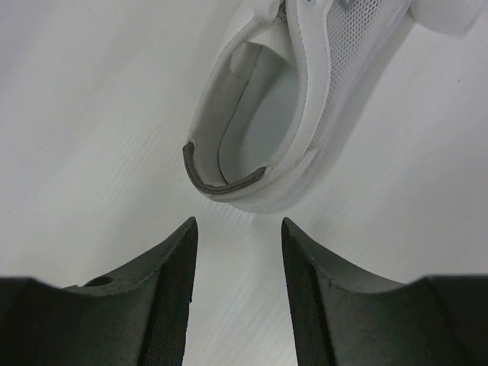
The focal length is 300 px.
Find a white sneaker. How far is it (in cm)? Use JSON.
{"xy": [293, 57], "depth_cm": 14.4}
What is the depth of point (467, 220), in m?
0.183
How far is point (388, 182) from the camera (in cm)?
19.4
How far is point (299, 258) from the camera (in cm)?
10.1
